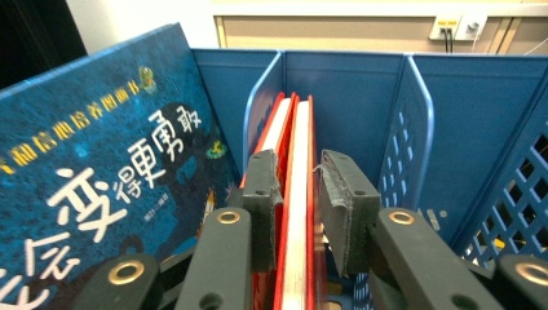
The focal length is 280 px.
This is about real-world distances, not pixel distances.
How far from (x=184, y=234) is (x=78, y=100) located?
111 mm

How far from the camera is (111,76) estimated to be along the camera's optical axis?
0.483ft

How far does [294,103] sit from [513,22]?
4.309ft

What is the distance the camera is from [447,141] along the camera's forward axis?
20.5 centimetres

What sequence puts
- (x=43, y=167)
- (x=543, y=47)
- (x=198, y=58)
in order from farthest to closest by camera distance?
(x=543, y=47), (x=198, y=58), (x=43, y=167)

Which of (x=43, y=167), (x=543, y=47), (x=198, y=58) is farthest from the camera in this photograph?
(x=543, y=47)

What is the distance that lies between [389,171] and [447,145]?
53 mm

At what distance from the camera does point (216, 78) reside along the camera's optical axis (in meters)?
0.22

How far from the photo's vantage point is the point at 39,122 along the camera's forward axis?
0.12 m

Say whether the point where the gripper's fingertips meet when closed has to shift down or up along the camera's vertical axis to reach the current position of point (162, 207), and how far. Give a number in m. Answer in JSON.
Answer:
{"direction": "down", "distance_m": 0.027}

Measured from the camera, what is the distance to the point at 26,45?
118.3 centimetres

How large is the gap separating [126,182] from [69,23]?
4.638 feet

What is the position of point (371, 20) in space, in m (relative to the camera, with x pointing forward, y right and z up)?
(1.137, 0.401, 0.550)

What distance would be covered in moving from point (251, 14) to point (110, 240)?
1.27 meters

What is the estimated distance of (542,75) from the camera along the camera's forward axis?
0.550 ft

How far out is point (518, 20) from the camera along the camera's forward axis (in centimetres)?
103.9

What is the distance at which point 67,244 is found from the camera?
12.6 cm

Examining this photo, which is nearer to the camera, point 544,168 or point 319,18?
point 544,168

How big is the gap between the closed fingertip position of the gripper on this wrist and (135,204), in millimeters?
103

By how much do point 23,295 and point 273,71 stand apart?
0.16 m

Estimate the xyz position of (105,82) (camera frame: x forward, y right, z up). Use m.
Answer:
(0.144, -0.087, 0.038)

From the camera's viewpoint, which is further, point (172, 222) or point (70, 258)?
point (172, 222)

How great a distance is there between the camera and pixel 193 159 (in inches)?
8.23

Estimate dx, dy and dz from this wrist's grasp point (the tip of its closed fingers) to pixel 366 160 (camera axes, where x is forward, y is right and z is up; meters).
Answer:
(0.118, 0.068, 0.002)

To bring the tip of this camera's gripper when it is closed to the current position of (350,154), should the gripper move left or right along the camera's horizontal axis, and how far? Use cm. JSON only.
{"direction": "right", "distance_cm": 5.5}

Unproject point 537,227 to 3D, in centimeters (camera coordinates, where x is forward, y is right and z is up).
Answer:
(16.3, 15.4, -4.3)

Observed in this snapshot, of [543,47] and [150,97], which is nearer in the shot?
[150,97]
